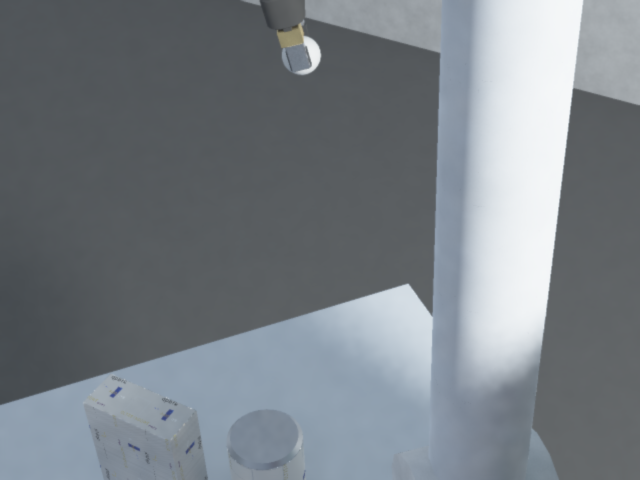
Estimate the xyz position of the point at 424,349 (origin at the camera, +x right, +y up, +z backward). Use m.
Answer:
(0.126, -0.132, -1.178)

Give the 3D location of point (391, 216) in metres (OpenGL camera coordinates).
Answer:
(0.202, 0.066, -2.763)

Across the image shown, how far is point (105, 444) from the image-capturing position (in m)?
0.916

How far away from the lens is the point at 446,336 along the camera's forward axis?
66.0cm

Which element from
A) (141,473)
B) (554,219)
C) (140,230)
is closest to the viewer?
(554,219)

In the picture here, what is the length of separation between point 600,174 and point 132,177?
139.5 centimetres

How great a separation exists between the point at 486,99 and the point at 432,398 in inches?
10.40

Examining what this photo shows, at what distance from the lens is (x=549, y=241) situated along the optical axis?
61.1cm

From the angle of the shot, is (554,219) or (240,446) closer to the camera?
(554,219)

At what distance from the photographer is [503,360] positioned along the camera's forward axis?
65.0 cm

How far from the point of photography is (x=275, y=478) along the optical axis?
926mm

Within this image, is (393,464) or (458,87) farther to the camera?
(393,464)

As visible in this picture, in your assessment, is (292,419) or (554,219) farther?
(292,419)

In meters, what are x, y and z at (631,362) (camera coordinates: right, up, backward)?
(0.730, -0.287, -2.296)

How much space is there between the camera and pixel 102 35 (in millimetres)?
3691

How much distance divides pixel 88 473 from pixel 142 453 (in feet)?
0.628

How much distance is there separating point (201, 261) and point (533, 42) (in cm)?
217.0

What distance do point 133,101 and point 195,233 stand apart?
0.781 m

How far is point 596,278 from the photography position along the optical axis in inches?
99.61

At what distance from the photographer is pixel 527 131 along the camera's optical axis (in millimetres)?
547

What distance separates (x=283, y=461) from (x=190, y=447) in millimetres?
91

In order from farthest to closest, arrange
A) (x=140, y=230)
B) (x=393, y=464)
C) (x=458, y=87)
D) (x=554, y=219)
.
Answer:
(x=140, y=230) > (x=393, y=464) > (x=554, y=219) > (x=458, y=87)

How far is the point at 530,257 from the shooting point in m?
0.604
